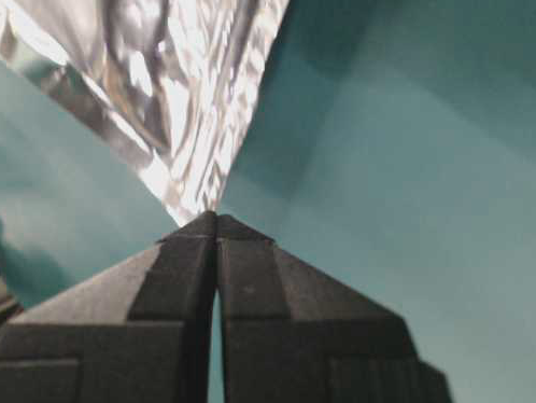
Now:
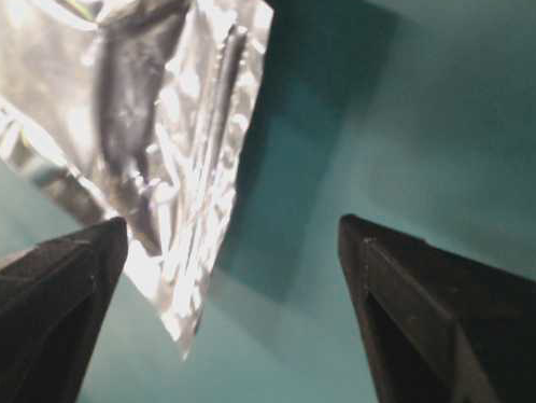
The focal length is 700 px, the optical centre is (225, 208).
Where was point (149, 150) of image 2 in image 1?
[161, 48]
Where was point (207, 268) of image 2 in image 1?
[223, 171]
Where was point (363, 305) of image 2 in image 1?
on the gripper
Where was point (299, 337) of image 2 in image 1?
[311, 232]
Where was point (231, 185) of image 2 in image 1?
[254, 87]
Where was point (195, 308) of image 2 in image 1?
[209, 206]
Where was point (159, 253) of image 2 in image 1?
[169, 151]
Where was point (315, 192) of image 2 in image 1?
[337, 94]
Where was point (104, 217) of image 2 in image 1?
[108, 114]
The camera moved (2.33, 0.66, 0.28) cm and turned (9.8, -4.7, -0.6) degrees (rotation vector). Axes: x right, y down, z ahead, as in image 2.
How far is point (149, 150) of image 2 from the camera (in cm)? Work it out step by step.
Match in image 1: (161, 48)
Lens distortion: small
Corrected for the turn = (161, 48) rotated by (-9.8, 4.7, 0.6) degrees = (221, 170)
Parallax in x = 221 - 149 = 72 px
Pixels from centre = 221 - 225 = -4 px
Depth = (focal length * move right - pixels from centre * move ahead) / parallax = (700 * 2.33 - (-4) * 0.28) / 72 = (1631 - (-1.12)) / 72 = 1632.12 / 72 = 22.7 cm
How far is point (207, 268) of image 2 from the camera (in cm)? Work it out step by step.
Match in image 1: (223, 171)
Lens distortion: small
Corrected for the turn = (223, 171) rotated by (-9.8, 4.7, 0.6) degrees = (281, 292)
Parallax in x = 281 - 207 = 74 px
Pixels from centre = 281 - 225 = 56 px
Depth = (focal length * move right - pixels from centre * move ahead) / parallax = (700 * 2.33 - 56 * 0.28) / 74 = (1631 - 15.68) / 74 = 1615.32 / 74 = 21.8 cm
